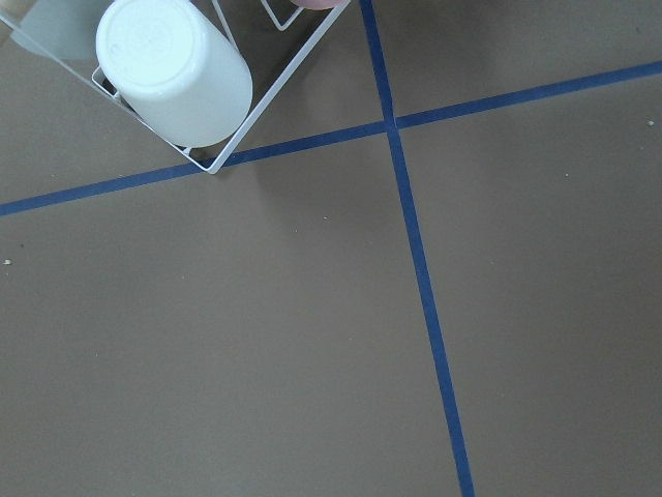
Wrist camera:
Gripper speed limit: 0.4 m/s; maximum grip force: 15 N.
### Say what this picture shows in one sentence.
A white wire rack holding an upside-down white cup sits at the top left of a greyish-brown surface crossed by blue lines, with part of a pink object at the top edge.

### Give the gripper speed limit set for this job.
The gripper speed limit is 0.4 m/s.

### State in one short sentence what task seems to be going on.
The robot may be placing cups in a rack or taking them out, though no action is clearly visible.

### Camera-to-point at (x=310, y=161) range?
39.7 cm

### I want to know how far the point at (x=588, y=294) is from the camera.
37.4 cm

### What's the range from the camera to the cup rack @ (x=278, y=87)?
40.0 cm

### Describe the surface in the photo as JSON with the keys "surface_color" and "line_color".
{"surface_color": "greyish brown", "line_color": "blue"}

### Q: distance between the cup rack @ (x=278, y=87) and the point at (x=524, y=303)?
26.5 cm

